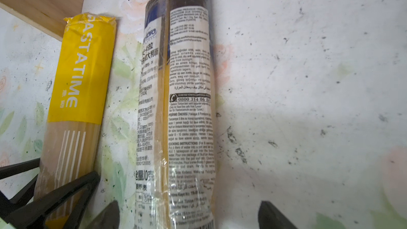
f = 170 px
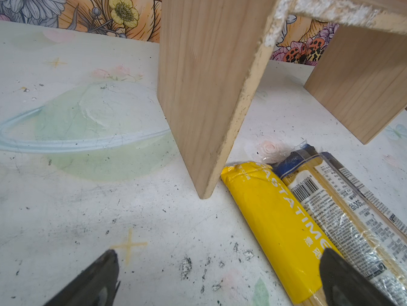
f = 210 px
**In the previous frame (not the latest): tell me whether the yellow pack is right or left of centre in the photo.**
left

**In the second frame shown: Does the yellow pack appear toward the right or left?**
right

